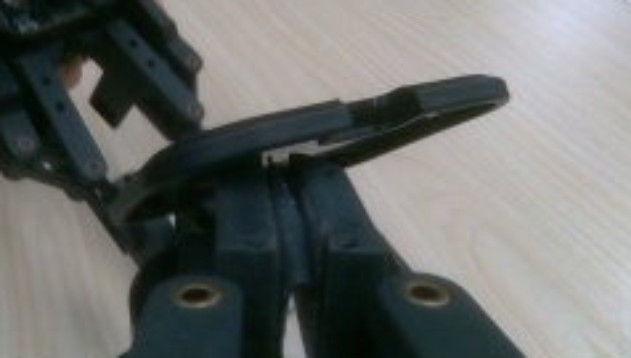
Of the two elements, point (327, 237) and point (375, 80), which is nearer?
point (327, 237)

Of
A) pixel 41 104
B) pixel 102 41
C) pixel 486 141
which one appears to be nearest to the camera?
pixel 41 104

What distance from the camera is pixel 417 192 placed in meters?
0.31

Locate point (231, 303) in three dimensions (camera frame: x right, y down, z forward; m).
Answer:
(-0.010, 0.015, 0.067)

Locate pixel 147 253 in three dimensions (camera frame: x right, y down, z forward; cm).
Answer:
(-5.5, 2.5, 18.4)

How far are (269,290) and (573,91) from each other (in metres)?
0.39

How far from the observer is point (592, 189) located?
33.9 centimetres

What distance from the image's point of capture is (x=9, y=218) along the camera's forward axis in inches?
9.58

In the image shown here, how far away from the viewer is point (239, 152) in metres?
0.09

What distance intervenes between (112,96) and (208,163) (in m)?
0.16

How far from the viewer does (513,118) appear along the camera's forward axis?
0.38m

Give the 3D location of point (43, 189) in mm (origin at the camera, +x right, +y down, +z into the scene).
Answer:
(-130, 5, 260)

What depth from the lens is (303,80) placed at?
36.6 cm

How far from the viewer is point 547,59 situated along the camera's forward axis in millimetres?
440

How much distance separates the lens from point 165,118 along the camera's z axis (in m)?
0.22

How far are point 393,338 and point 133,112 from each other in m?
0.27

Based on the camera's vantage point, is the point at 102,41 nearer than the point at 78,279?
Yes

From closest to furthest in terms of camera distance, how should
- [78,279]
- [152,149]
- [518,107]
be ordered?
[78,279] → [152,149] → [518,107]

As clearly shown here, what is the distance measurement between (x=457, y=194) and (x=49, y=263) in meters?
0.20

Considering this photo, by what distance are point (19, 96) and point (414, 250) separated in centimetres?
18.5

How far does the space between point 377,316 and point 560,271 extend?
0.24 meters

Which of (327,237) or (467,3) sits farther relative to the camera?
(467,3)

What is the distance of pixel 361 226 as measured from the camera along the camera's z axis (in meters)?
0.08
